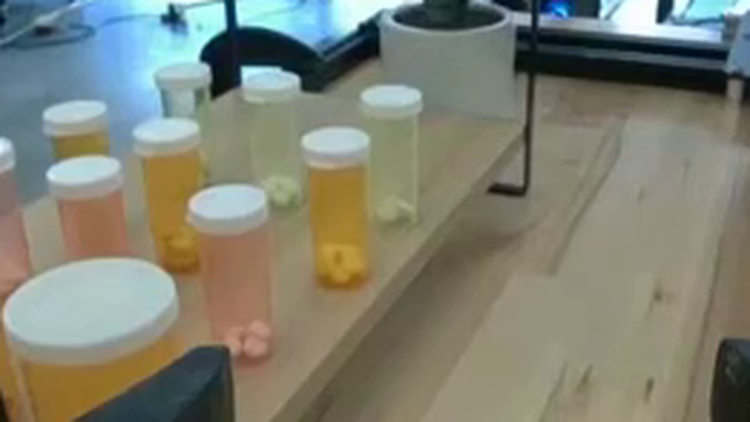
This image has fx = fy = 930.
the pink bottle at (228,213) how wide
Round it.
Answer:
0.02 metres
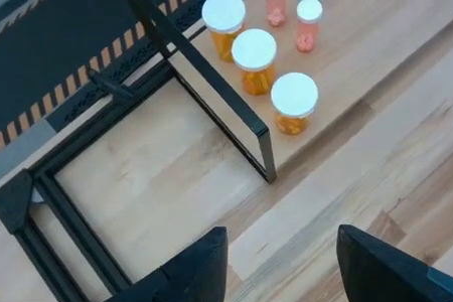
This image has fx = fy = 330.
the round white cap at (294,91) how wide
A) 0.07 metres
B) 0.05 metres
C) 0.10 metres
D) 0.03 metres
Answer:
B
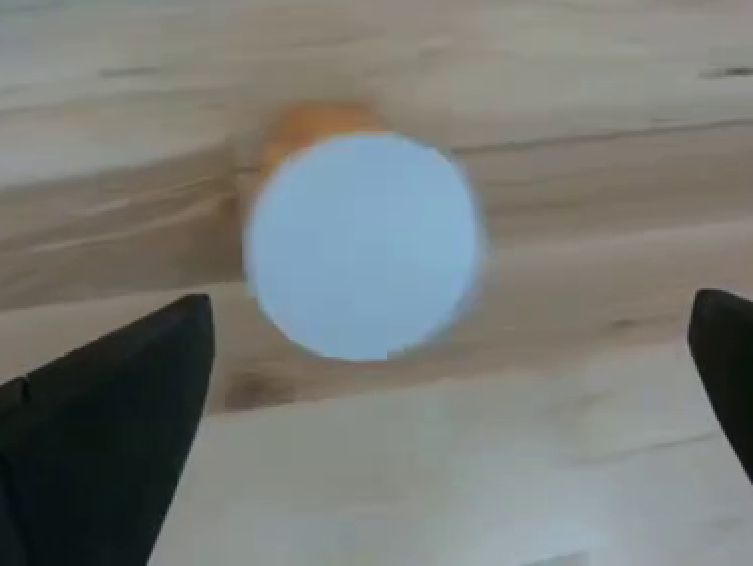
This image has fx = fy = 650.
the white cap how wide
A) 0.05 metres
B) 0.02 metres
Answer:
A
